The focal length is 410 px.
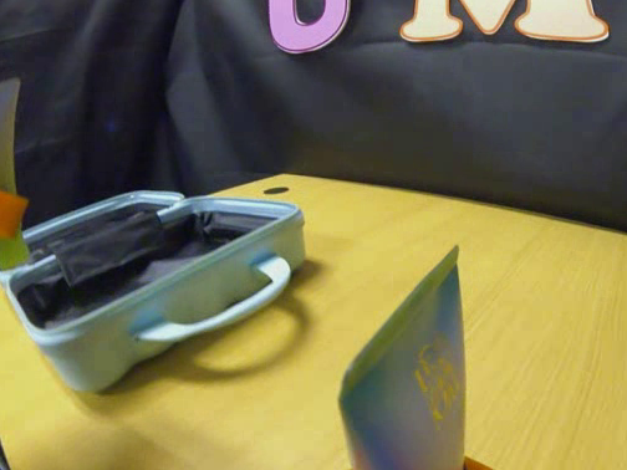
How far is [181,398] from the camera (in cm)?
29.3

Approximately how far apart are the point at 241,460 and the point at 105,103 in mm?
1081

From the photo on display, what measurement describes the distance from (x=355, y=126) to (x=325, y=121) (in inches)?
3.14

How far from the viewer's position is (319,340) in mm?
354

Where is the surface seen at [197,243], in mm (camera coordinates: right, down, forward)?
(-169, 9, 563)

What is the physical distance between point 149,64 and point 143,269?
87.8 centimetres

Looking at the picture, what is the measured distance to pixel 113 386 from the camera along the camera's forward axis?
310mm

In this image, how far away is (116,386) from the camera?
1.017ft

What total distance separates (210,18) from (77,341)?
1067mm

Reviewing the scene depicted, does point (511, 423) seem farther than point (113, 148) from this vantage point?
No

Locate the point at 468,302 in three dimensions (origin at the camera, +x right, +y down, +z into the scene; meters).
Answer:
(0.160, 0.079, 0.387)

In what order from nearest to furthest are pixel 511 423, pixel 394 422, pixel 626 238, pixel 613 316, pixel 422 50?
pixel 394 422, pixel 511 423, pixel 613 316, pixel 626 238, pixel 422 50

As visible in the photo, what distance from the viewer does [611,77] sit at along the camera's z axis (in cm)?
46.5

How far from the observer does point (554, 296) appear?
375mm

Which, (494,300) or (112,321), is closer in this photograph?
(112,321)

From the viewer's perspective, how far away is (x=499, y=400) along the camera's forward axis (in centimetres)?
24.9

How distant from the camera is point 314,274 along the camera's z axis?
48.0 centimetres

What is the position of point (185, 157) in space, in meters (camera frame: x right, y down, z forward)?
(-0.397, -0.274, 1.166)

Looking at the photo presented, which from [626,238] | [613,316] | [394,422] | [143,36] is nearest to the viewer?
[394,422]

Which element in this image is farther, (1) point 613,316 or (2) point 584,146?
(2) point 584,146

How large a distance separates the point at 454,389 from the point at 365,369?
0.117 feet

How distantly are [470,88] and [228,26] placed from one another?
0.695 m

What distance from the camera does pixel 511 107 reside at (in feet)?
1.942
